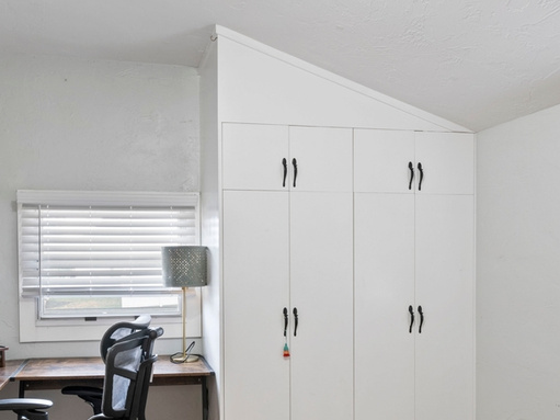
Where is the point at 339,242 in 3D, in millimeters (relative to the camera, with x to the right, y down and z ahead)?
(309, 195, 2806)

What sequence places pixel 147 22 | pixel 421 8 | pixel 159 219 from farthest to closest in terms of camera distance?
pixel 159 219 > pixel 147 22 > pixel 421 8

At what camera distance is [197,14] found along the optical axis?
2.58 metres

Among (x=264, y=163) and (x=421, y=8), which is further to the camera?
(x=264, y=163)

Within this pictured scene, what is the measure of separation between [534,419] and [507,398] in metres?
0.18

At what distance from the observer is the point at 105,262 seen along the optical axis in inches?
120

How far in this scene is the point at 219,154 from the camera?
2.63 metres

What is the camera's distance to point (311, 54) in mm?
2759

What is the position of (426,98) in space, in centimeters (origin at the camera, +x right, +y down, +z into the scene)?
(76, -58, 289)

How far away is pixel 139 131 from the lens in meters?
3.18

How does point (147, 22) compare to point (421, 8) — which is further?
point (147, 22)

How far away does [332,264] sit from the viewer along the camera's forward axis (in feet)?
9.13

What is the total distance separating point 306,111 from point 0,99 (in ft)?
6.17

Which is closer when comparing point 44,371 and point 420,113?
point 44,371

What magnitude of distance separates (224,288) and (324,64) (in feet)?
4.35

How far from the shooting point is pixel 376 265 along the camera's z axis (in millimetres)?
2871

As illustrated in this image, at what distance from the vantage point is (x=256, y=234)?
2.67 m

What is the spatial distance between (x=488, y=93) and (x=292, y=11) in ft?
3.44

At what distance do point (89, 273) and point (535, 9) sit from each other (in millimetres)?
2594

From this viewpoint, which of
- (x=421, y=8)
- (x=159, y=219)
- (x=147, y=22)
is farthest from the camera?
(x=159, y=219)

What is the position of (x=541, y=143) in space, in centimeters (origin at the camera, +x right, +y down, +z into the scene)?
(125, -30, 267)

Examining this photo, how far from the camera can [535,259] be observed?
265 centimetres

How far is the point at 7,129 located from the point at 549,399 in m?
3.35
